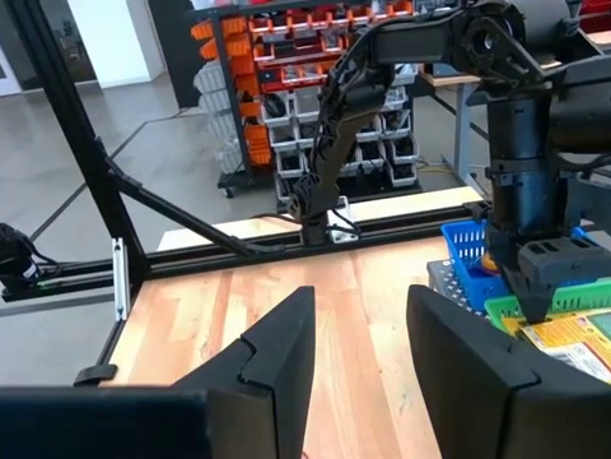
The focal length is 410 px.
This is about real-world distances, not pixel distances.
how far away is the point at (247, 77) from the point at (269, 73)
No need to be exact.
About 0.3 metres

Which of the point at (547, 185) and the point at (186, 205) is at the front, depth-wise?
The point at (547, 185)

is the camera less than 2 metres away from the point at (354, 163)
No

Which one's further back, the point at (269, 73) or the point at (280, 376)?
The point at (269, 73)

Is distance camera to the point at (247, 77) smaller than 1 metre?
No

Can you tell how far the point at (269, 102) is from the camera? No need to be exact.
About 2.4 metres

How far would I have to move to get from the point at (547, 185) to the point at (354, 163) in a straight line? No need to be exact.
About 2.2 metres

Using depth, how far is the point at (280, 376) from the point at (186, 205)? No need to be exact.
About 3.0 metres

